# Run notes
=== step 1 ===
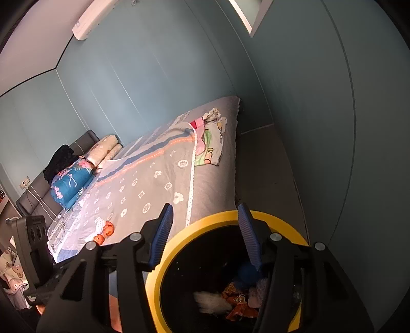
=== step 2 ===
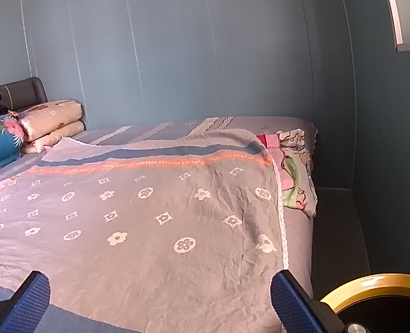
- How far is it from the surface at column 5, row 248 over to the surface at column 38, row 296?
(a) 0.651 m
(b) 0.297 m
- a
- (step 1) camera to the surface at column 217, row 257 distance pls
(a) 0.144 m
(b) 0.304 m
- b
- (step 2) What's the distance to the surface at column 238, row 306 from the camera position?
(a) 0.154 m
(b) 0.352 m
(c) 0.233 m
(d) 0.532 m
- b
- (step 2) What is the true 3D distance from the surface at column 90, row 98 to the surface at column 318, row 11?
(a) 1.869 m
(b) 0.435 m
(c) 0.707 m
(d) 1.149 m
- a
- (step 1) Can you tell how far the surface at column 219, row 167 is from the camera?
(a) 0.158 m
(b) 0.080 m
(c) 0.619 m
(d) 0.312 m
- c
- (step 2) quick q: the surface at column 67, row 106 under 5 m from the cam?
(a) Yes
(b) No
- a
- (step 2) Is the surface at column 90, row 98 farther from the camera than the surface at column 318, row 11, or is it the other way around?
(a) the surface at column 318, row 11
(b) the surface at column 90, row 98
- b
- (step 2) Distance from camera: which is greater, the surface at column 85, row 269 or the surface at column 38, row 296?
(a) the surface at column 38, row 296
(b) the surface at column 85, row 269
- b
